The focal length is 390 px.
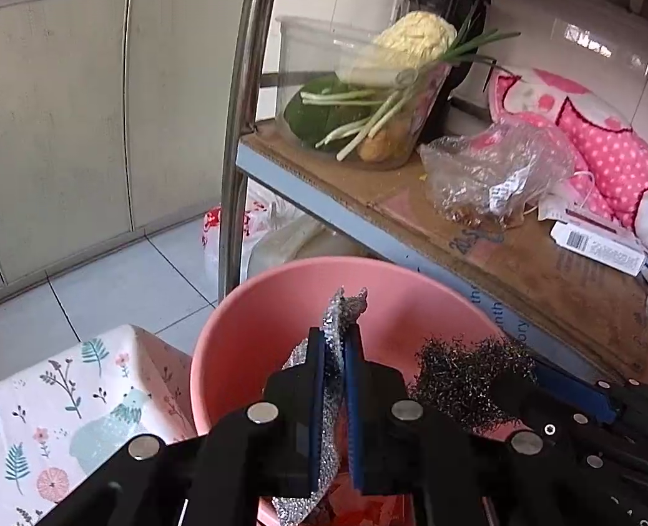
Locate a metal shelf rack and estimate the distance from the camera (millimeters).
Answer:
[263,4], 379 millimeters

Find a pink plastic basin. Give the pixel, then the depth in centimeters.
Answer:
[250,336], 26.4 centimeters

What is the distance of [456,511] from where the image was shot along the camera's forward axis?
0.052 m

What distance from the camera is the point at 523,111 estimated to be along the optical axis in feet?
1.522

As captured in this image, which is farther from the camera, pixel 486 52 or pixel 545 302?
pixel 486 52

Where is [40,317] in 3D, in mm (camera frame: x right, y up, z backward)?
(-686, -143, -743)

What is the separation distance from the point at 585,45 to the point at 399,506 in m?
0.686

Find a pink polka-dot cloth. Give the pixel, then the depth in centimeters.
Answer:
(632,155), 39.3 centimeters

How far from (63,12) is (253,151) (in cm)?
54.5

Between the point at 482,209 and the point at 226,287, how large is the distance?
1.422ft

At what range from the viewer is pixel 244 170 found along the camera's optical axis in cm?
49.5

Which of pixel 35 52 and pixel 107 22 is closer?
pixel 35 52

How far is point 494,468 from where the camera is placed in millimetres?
69

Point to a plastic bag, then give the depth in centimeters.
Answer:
(494, 173), 32.8 centimeters

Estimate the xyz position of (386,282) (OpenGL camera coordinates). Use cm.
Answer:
(5.1, -1.6, -30.9)

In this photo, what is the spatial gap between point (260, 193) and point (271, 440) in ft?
2.754

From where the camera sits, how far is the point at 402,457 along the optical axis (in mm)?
72

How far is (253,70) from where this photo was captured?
1.414ft

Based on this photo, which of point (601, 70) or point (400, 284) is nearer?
point (400, 284)

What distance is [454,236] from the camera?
1.179 ft

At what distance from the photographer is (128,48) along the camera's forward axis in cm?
66.6
